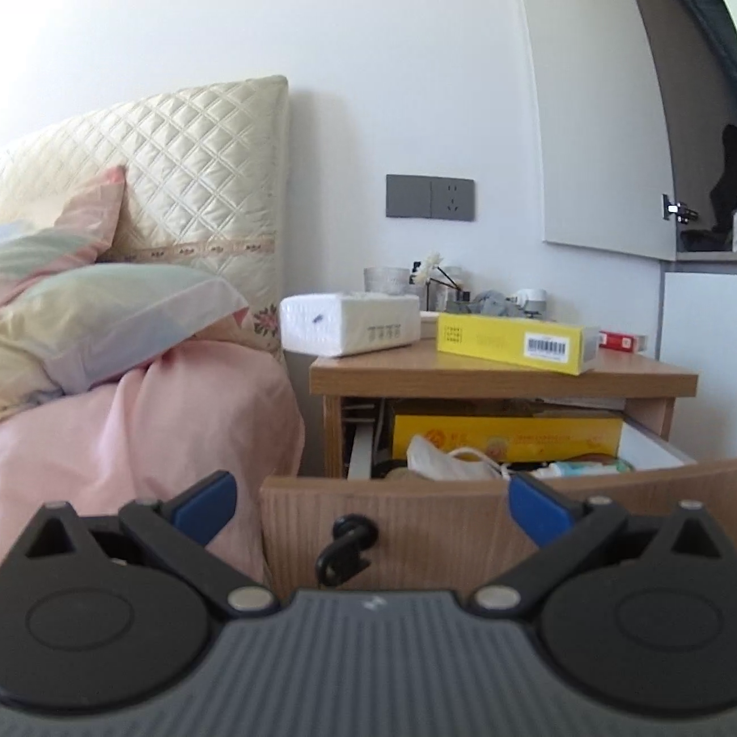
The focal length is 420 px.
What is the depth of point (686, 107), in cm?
65.0
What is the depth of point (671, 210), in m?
0.707
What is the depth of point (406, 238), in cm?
75.7
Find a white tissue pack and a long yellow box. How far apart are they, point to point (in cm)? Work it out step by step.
White tissue pack: pixel (350, 323), depth ~ 38.5 cm
Long yellow box: pixel (515, 343), depth ~ 37.2 cm
Gap across the image ~ 15.2 cm
Depth gap = 38.5 - 37.2 = 1.3 cm
Total distance = sqrt(gap across the image**2 + depth gap**2) = sqrt(15.2**2 + 1.3**2) = 15.3 cm
